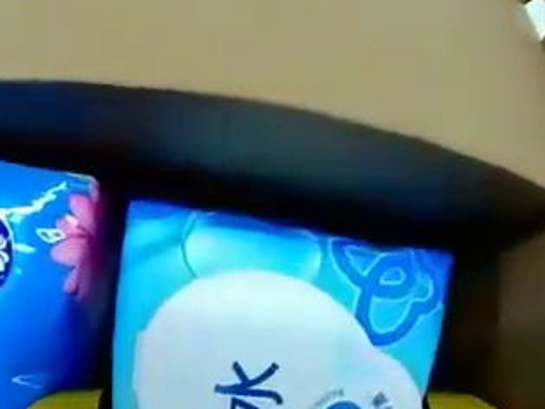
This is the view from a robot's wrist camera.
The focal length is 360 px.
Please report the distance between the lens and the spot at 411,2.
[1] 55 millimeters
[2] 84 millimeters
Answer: 2
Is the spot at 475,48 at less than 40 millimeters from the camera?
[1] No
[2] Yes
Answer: 1
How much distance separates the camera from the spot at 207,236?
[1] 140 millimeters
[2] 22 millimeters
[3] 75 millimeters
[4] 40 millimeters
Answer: 3
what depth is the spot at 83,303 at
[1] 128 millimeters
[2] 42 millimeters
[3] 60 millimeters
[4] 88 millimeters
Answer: 4
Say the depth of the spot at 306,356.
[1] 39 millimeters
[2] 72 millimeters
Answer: 2
